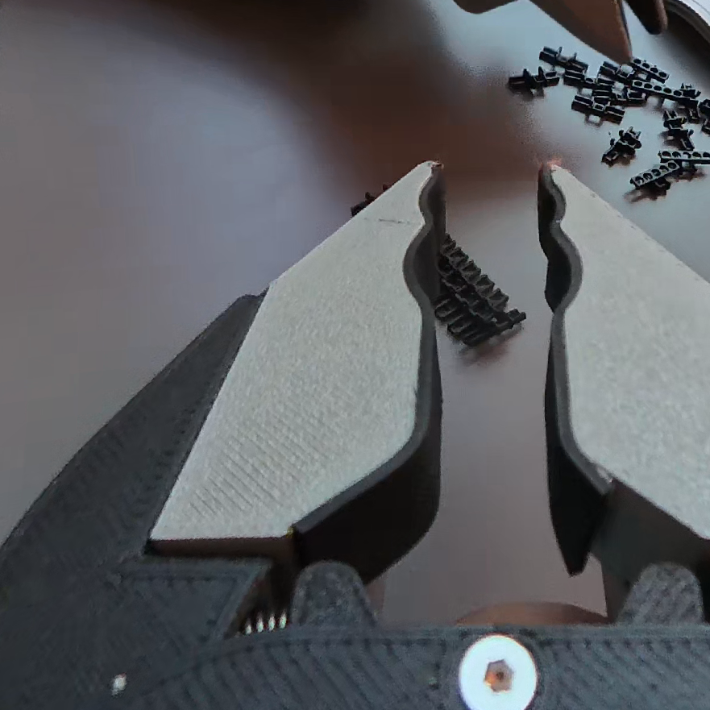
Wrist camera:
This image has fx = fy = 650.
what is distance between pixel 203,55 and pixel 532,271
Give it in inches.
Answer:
Approx. 6.1 inches.
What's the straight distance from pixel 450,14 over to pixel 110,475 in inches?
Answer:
Approx. 9.9 inches.
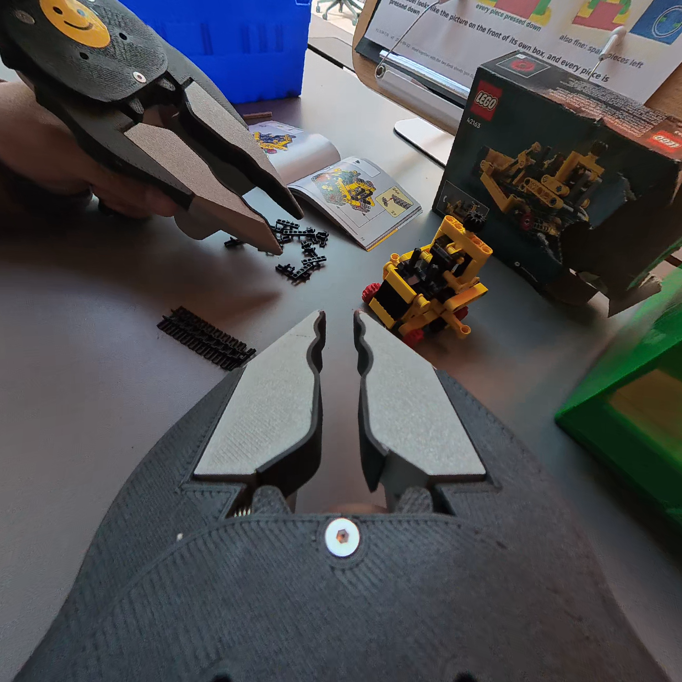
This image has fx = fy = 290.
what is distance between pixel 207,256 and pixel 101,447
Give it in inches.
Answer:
Approx. 5.9 inches.
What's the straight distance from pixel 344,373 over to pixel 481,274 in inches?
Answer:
Approx. 6.7 inches.
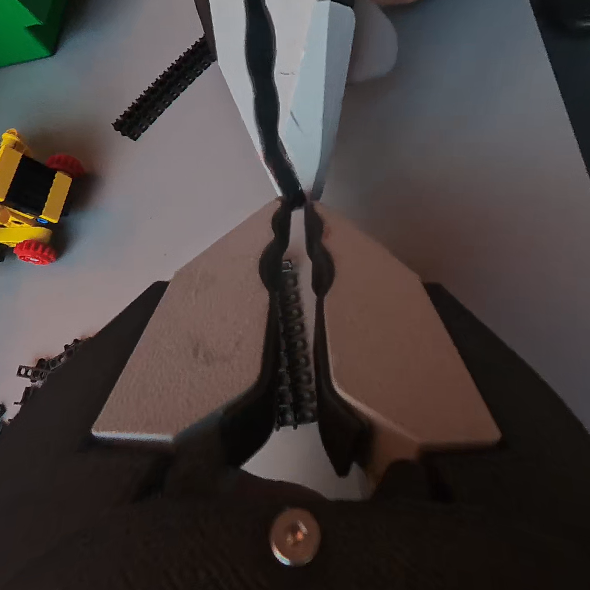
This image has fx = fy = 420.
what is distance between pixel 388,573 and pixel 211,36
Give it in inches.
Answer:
Approx. 7.0 inches.
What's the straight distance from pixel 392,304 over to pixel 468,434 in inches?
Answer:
Approx. 1.2 inches.
